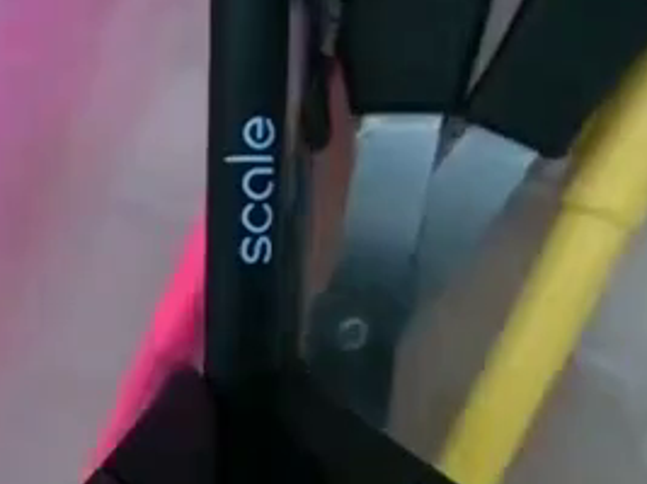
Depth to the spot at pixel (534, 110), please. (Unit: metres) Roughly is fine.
0.11 metres.

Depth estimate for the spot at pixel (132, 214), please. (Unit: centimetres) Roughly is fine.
Maybe 14 centimetres.

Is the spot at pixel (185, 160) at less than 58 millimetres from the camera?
no

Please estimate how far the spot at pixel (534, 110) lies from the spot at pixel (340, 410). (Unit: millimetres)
I get 51 millimetres.

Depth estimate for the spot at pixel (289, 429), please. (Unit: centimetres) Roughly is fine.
It's roughly 9 centimetres from the lens.

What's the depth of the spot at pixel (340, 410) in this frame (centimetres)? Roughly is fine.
Roughly 9 centimetres.

